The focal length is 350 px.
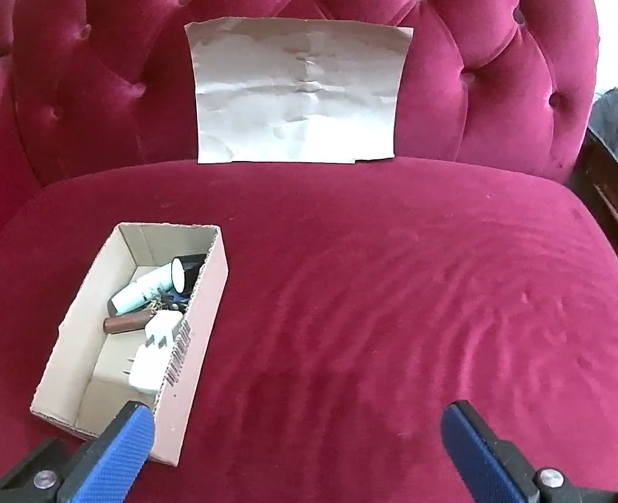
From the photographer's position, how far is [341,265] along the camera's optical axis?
14.99 inches

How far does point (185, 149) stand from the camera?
545mm

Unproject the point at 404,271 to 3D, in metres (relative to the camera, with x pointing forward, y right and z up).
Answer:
(0.375, 0.105, -0.020)

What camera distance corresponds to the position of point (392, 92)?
0.49m

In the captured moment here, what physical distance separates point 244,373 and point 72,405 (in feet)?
0.56

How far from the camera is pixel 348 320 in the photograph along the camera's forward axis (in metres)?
0.33

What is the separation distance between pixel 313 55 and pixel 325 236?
0.863 feet

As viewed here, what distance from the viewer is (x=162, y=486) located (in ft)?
0.72

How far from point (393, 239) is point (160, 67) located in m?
0.44

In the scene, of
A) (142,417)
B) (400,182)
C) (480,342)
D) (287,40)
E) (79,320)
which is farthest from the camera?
(400,182)

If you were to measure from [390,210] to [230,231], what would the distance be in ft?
0.67

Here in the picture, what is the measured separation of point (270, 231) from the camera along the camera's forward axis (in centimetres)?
41.7

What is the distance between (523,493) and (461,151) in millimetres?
579

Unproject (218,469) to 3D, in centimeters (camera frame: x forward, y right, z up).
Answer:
(23.4, -7.3, -17.2)

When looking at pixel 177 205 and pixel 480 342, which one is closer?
pixel 480 342

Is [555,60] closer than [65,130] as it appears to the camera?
Yes

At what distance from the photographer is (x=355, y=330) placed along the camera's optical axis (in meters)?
0.33

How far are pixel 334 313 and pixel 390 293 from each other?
0.212 feet

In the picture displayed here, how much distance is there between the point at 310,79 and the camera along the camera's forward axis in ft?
1.56

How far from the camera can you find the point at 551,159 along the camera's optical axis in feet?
1.75

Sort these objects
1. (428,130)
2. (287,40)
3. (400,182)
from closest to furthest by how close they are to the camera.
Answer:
(287,40), (400,182), (428,130)

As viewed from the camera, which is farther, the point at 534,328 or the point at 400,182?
the point at 400,182

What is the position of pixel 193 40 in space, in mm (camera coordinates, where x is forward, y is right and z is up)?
(411, -158, 304)
